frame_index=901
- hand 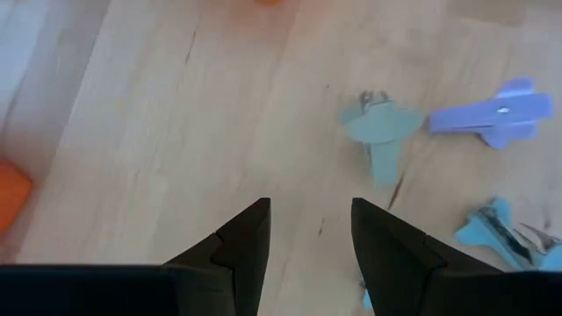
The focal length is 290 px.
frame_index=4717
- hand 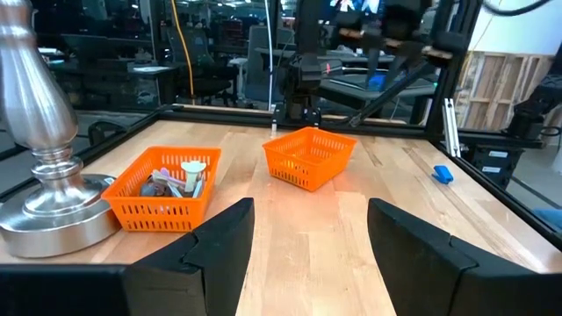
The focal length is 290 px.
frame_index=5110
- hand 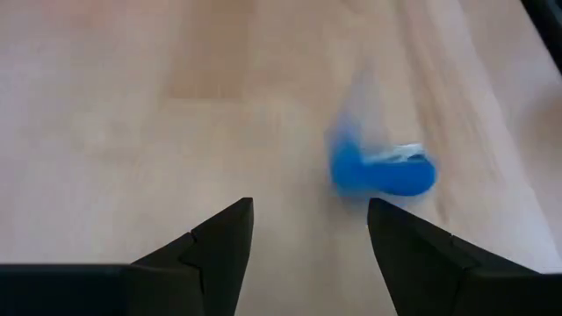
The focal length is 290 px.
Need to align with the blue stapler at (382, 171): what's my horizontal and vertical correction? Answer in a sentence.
Jog 33 millimeters right and 9 millimeters up.
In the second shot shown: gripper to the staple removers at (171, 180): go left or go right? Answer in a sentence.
Pretty sure it's left.
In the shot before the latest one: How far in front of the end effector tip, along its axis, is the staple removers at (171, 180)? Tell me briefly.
266 millimeters more.
